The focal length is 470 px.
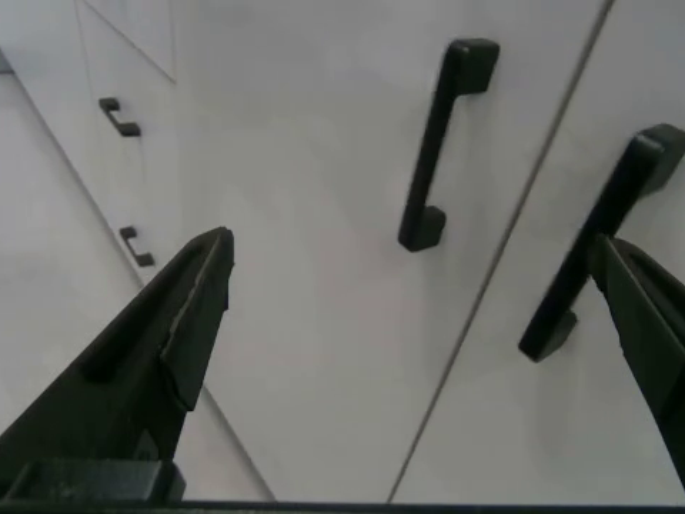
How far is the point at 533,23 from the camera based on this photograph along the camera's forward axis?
0.177 metres

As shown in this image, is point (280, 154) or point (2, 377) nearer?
point (280, 154)

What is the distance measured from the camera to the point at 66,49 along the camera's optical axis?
2.877 ft

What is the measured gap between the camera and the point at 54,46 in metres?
0.949

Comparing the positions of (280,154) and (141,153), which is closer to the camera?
(280,154)

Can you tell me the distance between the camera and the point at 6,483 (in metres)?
0.064

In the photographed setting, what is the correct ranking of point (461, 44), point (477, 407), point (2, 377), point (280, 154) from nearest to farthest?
point (461, 44)
point (477, 407)
point (280, 154)
point (2, 377)

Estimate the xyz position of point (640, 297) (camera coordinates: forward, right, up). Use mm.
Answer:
(95, 63, -9)

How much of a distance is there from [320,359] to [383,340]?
3.79 inches

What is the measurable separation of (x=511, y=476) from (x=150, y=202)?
0.607m

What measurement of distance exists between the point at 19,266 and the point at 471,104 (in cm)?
110.1

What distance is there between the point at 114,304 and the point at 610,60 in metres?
1.004

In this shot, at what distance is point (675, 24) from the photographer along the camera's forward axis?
14.0cm

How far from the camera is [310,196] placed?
341 mm

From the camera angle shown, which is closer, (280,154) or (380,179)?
(380,179)

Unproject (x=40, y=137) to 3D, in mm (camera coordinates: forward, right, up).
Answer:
(1435, -881, 350)

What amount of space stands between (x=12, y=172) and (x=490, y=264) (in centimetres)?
143.0

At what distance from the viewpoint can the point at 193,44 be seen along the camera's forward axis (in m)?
0.436

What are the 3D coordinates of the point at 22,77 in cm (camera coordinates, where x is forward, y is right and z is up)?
(142.8, -92.8, 52.1)

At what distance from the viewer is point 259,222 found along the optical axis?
1.378ft

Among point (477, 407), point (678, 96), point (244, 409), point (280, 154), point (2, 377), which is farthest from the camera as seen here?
point (2, 377)

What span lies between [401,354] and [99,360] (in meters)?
0.237

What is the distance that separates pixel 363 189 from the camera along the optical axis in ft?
0.951
